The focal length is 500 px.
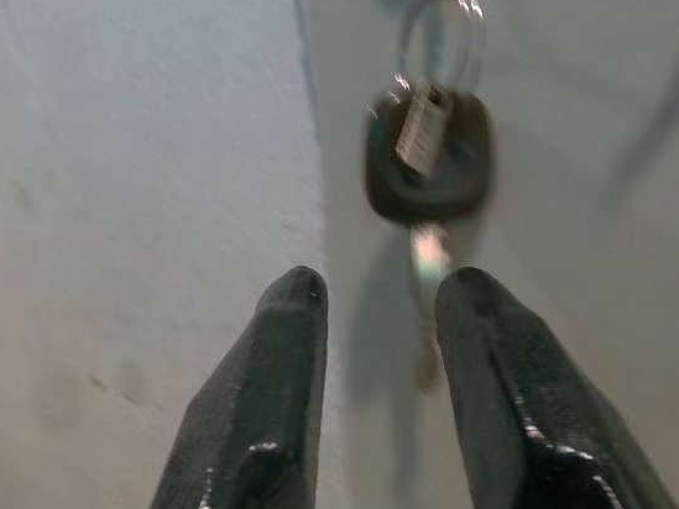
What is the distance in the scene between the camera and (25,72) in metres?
0.25

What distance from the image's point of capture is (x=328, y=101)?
14.1 centimetres

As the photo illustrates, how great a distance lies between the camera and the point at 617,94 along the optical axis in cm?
9.9

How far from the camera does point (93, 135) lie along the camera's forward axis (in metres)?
0.22

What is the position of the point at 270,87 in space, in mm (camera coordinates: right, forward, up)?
(-22, 156, 52)

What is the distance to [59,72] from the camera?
0.749ft

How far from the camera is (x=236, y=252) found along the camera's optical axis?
0.18 m

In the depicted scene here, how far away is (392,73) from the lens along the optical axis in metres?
0.12

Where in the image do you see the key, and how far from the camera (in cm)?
[426,166], 12.1 cm

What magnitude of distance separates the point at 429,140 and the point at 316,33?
0.05m

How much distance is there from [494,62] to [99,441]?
0.27 meters

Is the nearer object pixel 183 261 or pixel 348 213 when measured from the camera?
pixel 348 213

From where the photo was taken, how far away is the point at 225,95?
6.67 inches

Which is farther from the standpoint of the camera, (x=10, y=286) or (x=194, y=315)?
(x=10, y=286)

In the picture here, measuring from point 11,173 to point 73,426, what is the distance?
0.14 metres

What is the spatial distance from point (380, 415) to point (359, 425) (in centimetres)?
1.0

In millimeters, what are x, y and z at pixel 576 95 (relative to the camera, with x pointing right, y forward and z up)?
(49, 103, 33)

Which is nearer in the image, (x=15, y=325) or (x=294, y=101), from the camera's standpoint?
(x=294, y=101)
